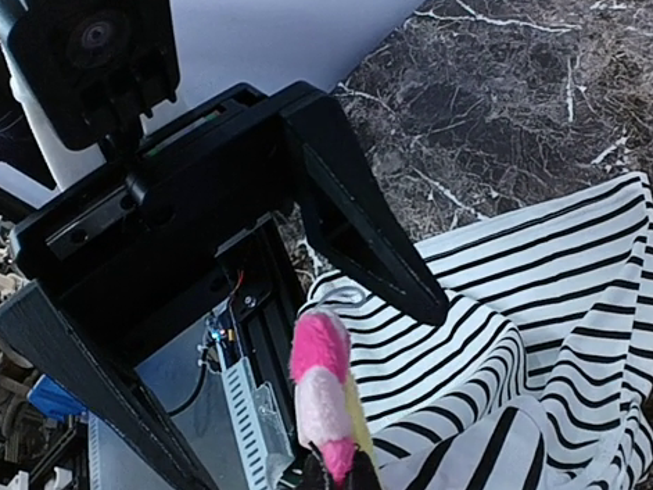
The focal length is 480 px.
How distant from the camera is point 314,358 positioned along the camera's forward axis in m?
0.105

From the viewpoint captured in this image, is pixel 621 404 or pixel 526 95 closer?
pixel 621 404

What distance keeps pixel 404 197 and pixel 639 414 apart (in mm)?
318

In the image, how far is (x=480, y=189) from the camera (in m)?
0.428

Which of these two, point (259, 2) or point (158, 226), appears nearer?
point (158, 226)

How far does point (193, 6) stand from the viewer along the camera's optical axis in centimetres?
58.6

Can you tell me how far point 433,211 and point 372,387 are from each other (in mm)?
179

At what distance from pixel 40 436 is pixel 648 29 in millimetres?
3680

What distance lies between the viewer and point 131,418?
0.113 metres

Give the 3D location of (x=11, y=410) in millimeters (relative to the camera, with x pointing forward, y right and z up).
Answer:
(2152, -1761, -932)

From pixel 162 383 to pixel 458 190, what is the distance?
480 mm

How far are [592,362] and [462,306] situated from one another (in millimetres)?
124

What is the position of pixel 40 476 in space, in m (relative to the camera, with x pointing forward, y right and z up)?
(0.765, -0.578, -0.471)

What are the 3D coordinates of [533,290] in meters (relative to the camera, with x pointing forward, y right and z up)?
(0.347, 0.161, -0.037)

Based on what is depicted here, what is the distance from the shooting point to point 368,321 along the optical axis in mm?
437

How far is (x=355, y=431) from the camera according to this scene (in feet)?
0.304

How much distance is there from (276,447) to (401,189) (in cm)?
29.7

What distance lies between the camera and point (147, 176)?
137 millimetres

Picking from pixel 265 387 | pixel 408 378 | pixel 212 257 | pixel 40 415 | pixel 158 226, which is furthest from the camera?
pixel 40 415

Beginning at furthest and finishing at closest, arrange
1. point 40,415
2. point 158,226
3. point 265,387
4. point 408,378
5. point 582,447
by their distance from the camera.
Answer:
point 40,415 → point 265,387 → point 408,378 → point 582,447 → point 158,226

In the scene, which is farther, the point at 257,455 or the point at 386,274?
the point at 257,455

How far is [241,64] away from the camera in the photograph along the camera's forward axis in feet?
2.157

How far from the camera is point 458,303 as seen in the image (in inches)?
14.99
